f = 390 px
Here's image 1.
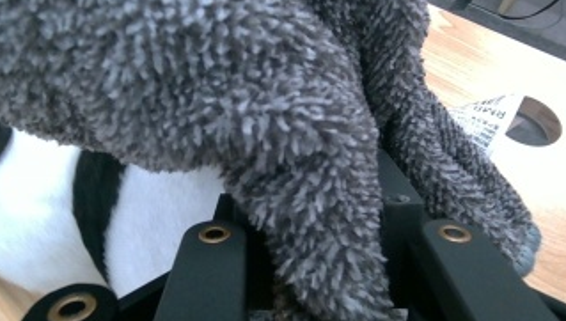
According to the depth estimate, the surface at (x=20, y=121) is 6.6 centimetres from the camera.
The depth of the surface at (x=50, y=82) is 6.1 centimetres.
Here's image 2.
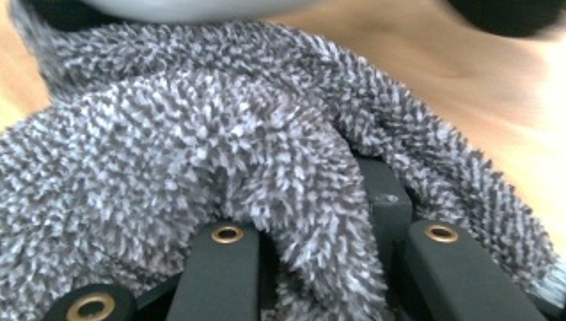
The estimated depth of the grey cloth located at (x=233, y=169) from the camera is 7.4 centimetres.
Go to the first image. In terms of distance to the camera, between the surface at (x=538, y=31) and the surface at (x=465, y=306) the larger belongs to the surface at (x=538, y=31).
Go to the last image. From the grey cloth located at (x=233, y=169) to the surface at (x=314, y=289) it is 2.6 centimetres.
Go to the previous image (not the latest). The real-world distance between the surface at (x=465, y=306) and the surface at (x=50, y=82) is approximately 7.2 centimetres.
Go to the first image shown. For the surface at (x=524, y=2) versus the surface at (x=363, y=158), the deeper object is the surface at (x=524, y=2).
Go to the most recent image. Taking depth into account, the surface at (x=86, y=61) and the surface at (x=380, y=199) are 7.0 centimetres apart.
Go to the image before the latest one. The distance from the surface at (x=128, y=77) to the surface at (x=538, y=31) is 165.0 centimetres.
